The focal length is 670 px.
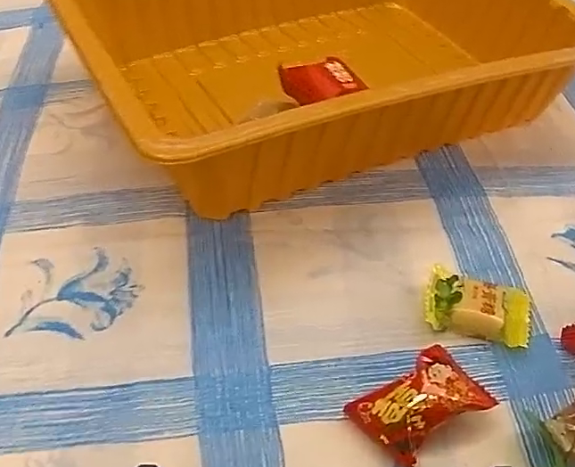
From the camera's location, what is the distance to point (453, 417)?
0.236 metres

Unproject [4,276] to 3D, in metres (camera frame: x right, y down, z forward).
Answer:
(-0.127, 0.017, 0.281)

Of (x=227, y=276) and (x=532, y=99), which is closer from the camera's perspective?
(x=227, y=276)

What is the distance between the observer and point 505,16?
0.393 meters

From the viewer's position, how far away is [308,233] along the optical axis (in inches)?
11.89

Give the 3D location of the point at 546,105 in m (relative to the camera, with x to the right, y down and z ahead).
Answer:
(0.150, -0.078, 0.365)

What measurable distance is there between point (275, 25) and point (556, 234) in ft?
0.782

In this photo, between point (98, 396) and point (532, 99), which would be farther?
point (532, 99)

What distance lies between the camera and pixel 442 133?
0.336 metres

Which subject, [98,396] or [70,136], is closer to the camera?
[98,396]

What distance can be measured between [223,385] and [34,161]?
175 mm

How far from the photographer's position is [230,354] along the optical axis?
255 millimetres

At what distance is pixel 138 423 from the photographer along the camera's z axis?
23.2cm

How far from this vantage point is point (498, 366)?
25.2 centimetres

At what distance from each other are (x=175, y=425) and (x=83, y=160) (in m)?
0.165

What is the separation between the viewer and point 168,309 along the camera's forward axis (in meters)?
0.270

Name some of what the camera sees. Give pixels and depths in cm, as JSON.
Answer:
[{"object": "yellow candy", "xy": [474, 303], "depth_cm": 26.0}, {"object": "red snack packet", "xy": [324, 80], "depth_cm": 33.4}, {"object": "red candy", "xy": [417, 405], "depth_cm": 22.0}, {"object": "orange ribbed tray", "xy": [511, 7], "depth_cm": 38.7}]

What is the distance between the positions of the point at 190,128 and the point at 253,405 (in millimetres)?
171
